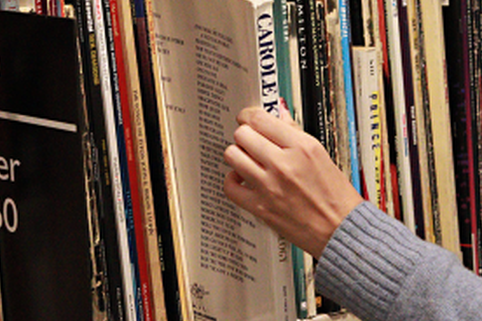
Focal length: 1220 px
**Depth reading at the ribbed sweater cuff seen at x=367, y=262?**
Approximately 0.902 m

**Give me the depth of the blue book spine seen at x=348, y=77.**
Approximately 1.046 m

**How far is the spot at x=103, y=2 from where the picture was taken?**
Approximately 0.971 m

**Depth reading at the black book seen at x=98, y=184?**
Approximately 0.980 m

